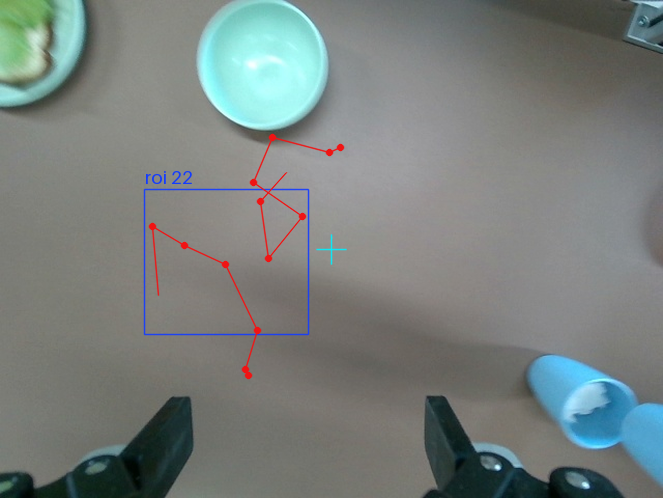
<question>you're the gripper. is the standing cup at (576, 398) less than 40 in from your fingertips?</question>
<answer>yep</answer>
